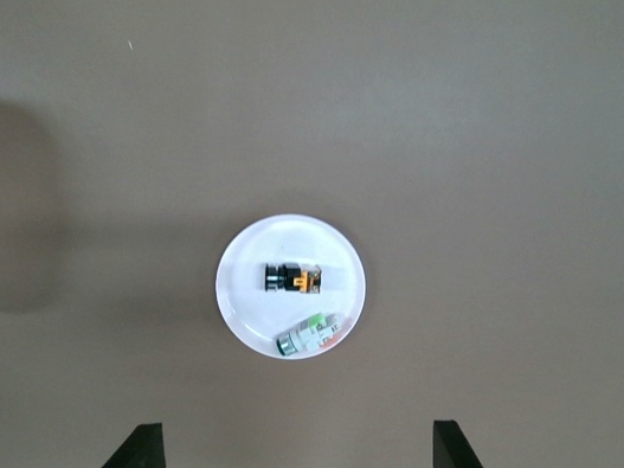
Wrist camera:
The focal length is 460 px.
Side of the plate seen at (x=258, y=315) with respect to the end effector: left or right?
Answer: left
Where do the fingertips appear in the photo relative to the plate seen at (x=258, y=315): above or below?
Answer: below
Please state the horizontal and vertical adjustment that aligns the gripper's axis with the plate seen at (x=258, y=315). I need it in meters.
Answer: 0.074 meters left and 0.056 meters down
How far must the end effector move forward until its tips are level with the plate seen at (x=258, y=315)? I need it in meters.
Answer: around 0.423 meters
